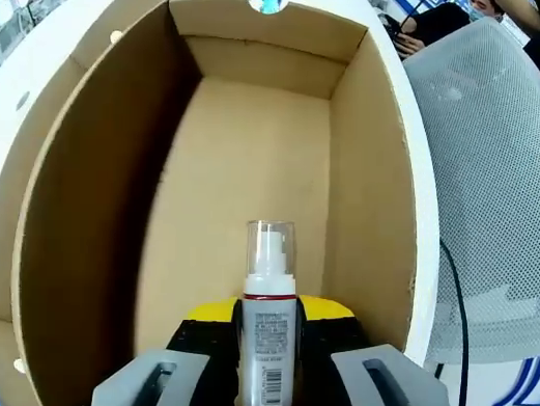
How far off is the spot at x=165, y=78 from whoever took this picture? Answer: 13.6 cm
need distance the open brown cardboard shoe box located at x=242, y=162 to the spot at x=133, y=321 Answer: 14.3 cm
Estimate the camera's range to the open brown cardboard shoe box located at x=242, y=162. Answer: 16.1 cm
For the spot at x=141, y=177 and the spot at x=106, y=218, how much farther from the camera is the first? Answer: 3.3 cm
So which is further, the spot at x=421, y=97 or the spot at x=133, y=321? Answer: The spot at x=421, y=97
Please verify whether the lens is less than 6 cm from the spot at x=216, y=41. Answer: No
